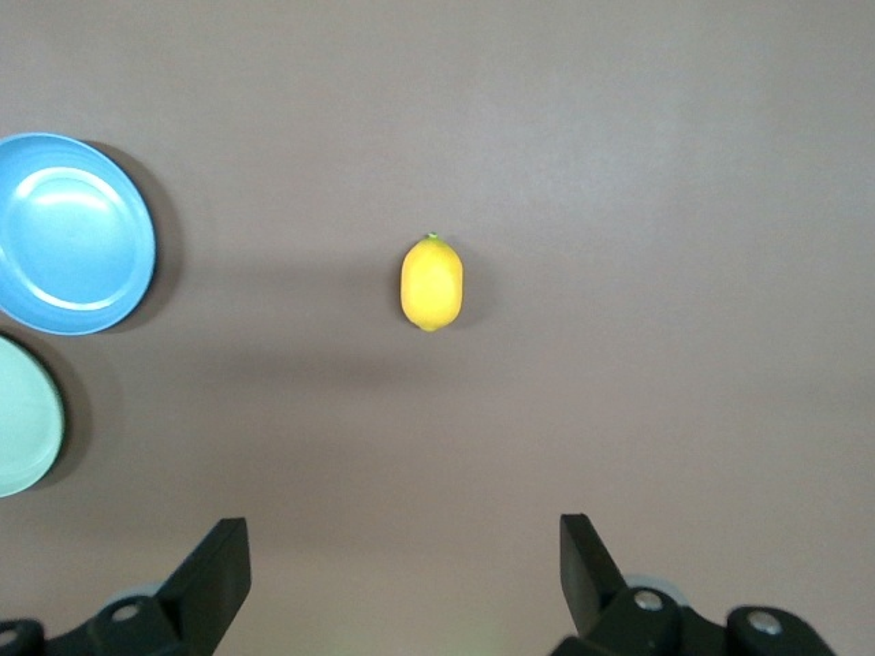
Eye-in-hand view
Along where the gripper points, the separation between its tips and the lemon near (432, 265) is 33.0 cm.
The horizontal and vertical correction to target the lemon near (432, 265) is 0.6 cm to the right and 8.1 cm up.
